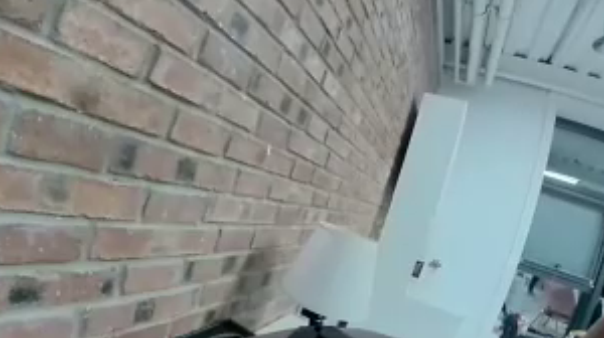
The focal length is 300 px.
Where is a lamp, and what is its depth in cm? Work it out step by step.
Pixel: (333, 274)
Opposite edges: (288, 270), (371, 284)
Size in pixels = sqrt((371 - 288)^2 + (284 - 270)^2) = 84 px
Physical size: about 18.8 cm
Depth = focal length * physical size / size in pixels = 300 * 18.8 / 84 = 67.1 cm
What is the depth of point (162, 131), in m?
0.381
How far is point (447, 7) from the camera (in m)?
2.038
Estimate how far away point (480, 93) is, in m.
2.641
